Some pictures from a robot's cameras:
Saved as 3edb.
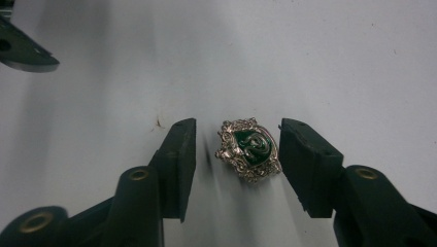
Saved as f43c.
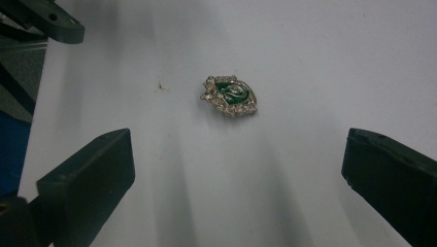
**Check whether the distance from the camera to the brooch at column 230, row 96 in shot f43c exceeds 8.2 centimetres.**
Yep.

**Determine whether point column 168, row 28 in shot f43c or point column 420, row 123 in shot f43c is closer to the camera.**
Point column 420, row 123 in shot f43c.

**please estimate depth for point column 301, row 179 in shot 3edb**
Roughly 7.9 centimetres.

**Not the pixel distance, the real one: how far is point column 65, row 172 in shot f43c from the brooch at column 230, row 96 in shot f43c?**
Roughly 9.5 centimetres.

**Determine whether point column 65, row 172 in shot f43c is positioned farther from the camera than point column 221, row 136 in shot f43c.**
Nope.

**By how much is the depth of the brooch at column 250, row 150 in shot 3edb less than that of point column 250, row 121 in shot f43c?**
3.3 centimetres.

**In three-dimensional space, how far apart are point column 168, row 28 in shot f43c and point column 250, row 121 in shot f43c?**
Roughly 10.6 centimetres.

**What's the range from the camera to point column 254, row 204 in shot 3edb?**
Roughly 10.6 centimetres.

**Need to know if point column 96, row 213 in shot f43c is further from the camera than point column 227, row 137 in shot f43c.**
Nope.

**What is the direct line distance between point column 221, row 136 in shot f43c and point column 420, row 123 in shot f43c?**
Roughly 12.6 centimetres.

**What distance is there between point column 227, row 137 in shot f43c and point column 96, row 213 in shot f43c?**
Roughly 8.1 centimetres.

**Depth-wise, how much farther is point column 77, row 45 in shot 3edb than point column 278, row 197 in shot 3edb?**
Roughly 2.4 centimetres.

